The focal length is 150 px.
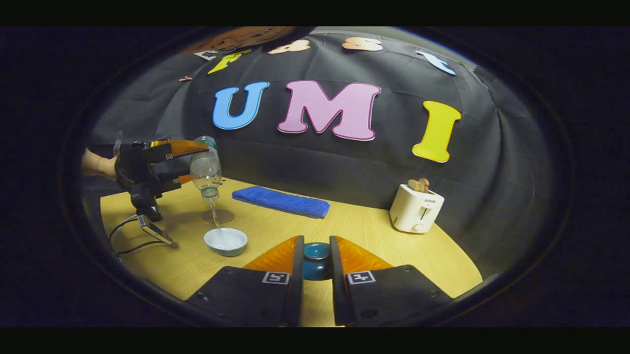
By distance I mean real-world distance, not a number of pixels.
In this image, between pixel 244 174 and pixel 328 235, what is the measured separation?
55.2 centimetres

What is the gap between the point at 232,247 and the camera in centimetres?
23.1

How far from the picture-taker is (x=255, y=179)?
2.231ft

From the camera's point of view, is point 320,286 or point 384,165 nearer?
point 320,286

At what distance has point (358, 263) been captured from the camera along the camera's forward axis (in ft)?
0.29

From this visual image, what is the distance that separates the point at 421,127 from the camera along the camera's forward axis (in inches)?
16.04

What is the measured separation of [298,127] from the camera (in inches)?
20.75

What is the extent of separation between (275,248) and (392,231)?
0.41m

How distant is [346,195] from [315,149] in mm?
246

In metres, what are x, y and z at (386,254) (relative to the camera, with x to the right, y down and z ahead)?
(0.165, 0.174, 0.284)

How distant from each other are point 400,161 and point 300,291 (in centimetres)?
57.4

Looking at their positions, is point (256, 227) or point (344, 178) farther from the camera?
point (344, 178)

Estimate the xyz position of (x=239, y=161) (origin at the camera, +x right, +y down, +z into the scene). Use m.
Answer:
(-0.376, -0.157, 0.659)

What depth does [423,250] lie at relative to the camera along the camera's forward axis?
0.935 ft

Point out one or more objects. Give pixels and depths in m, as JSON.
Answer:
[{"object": "blue towel", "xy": [281, 201], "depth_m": 0.512}, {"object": "round coaster", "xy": [221, 214], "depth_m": 0.360}, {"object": "toaster", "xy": [416, 210], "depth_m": 0.362}, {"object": "table", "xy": [374, 231], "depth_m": 0.400}, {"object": "teacup lid", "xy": [316, 260], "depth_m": 0.108}]

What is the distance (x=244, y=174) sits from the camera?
68.5 cm

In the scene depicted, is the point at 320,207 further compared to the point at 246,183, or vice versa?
the point at 246,183

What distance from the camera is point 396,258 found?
0.27 m
